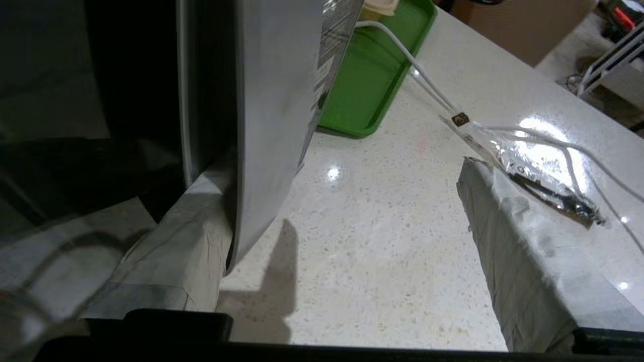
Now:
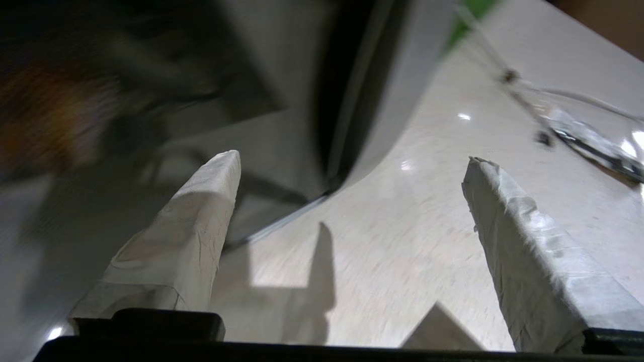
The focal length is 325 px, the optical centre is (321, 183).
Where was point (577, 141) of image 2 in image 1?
[533, 182]
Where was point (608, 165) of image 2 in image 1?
[563, 206]
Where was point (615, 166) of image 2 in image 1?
[569, 206]
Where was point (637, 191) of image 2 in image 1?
[591, 229]
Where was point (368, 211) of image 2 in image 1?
[343, 326]
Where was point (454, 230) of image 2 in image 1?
[443, 325]
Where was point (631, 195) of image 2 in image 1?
[588, 234]
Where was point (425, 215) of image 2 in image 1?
[410, 315]
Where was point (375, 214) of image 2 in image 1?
[353, 329]
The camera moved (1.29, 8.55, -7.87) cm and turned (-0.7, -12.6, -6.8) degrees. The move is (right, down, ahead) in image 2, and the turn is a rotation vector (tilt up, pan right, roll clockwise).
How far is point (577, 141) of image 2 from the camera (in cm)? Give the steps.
In image 1: (533, 182)
Lens distortion: small
Without the rotation = (533, 182) rotated by (0.7, 12.6, 6.8) degrees = (652, 212)
Disparity in x = 652 - 577 = 75 px
Pixels from centre = 652 - 321 = 331 px
Depth = (focal length * move right - pixels from centre * move ahead) / disparity = (325 * 1.29 - 331 * (-7.87)) / 75 = (419.25 - (-2604.97)) / 75 = 3024.22 / 75 = 40.3 cm
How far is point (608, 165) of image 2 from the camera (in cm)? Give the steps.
In image 1: (563, 206)
Lens distortion: small
Without the rotation = (563, 206) rotated by (0.7, 12.6, 6.8) degrees = (692, 247)
Disparity in x = 692 - 608 = 84 px
Pixels from centre = 692 - 321 = 371 px
Depth = (focal length * move right - pixels from centre * move ahead) / disparity = (325 * 1.29 - 371 * (-7.87)) / 84 = (419.25 - (-2919.77)) / 84 = 3339.02 / 84 = 39.8 cm
